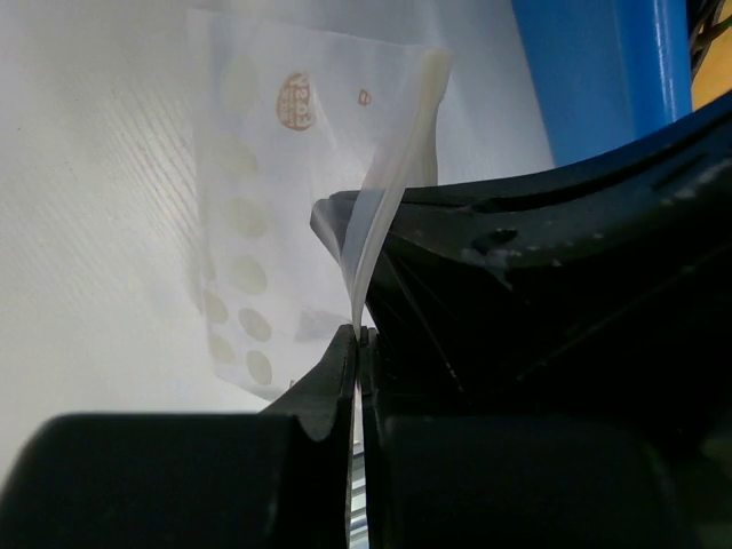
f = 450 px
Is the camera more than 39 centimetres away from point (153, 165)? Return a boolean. false
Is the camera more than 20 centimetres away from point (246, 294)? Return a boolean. true
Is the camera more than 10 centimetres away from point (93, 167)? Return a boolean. true
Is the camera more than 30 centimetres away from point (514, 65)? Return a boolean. false
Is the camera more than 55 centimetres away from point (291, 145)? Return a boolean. false
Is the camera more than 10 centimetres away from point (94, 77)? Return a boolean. true
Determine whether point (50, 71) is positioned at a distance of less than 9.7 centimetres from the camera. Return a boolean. false
